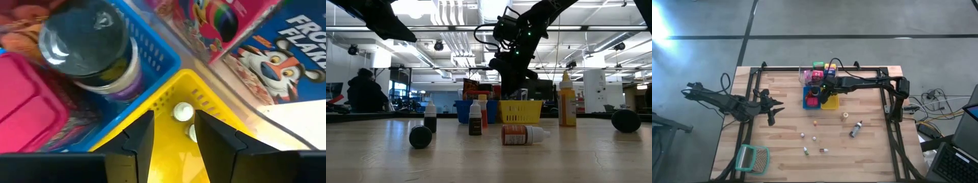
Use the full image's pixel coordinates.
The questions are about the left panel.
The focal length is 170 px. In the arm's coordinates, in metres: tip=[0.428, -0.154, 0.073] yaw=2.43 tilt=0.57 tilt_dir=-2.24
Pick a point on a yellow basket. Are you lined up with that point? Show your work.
Yellow basket: at (168, 157)
Spot straight below the gripper: (175, 121)
Error right in the image ≈ -0.006 m
Error up in the image ≈ -0.039 m
Image right, in the arm's axes = (cos(yaw), sin(yaw)) = (cos(2.43), sin(2.43)) = (-0.757, 0.653)
Image up, in the arm's axes = (-sin(yaw), cos(yaw)) = (-0.653, -0.757)
Move = error right · image right + error up · image up = -0.006 · (-0.757, 0.653) + (-0.039) · (-0.653, -0.757) = (0.030, 0.026) m
Target = tip + move = (0.428, -0.154) + (0.030, 0.026) = (0.458, -0.128) m
Distance to move = √(0.030² + 0.026²) = 0.040 m
Lined up (within 0.02 m)? 0.040 ≥ 0.02, so no
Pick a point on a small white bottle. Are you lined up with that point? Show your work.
Small white bottle: at (183, 111)
Spot straight below the gripper: (175, 121)
Error right in the image ≈ 0.007 m
Error up in the image ≈ 0.007 m
Image right, in the arm's axes = (cos(yaw), sin(yaw)) = (cos(2.43), sin(2.43)) = (-0.757, 0.653)
Image up, in the arm's axes = (-sin(yaw), cos(yaw)) = (-0.653, -0.757)
Move = error right · image right + error up · image up = 0.007 · (-0.757, 0.653) + 0.007 · (-0.653, -0.757) = (-0.010, -0.001) m
Target = tip + move = (0.428, -0.154) + (-0.010, -0.001) = (0.418, -0.155) m
Distance to move = √((-0.010)² + (-0.001)²) = 0.010 m
Lined up (within 0.02 m)? 0.010 < 0.02, so yes
